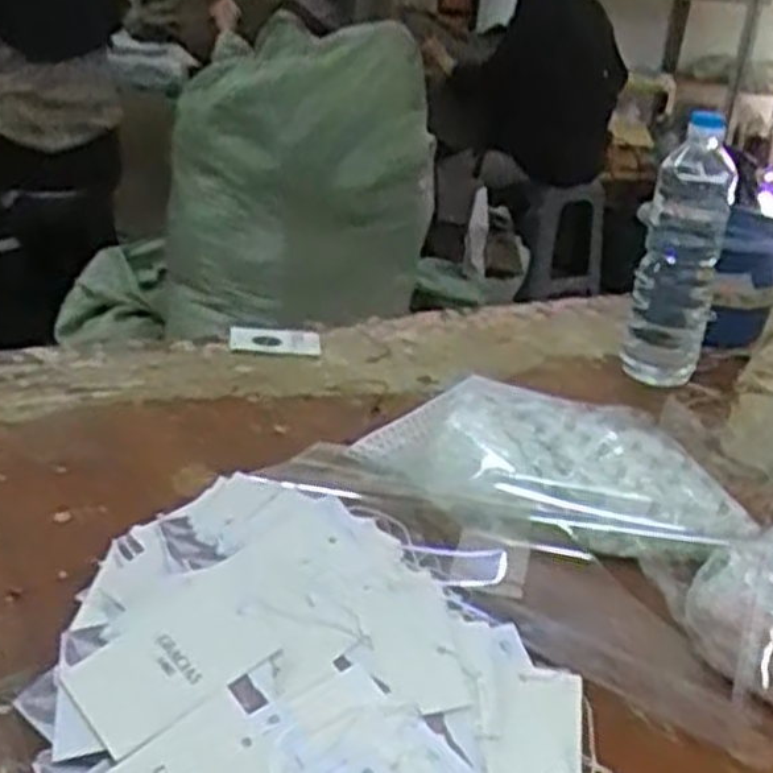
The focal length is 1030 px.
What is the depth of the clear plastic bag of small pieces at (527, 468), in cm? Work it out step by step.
Edges: (410, 412), (758, 532)
True span ≈ 29.0 cm
Span in the image = √((758 - 410)² + (532 - 412)²) = 368 px
Distance from the camera = focal length · true span / span in the image = 1030 · 29.0 / 368 = 81.2 cm
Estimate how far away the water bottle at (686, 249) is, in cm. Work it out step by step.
Edges: (710, 110), (652, 387)
True span ≈ 28.7 cm
Span in the image = √((710 - 652)² + (387 - 110)²) = 283 px
Distance from the camera = focal length · true span / span in the image = 1030 · 28.7 / 283 = 104.5 cm
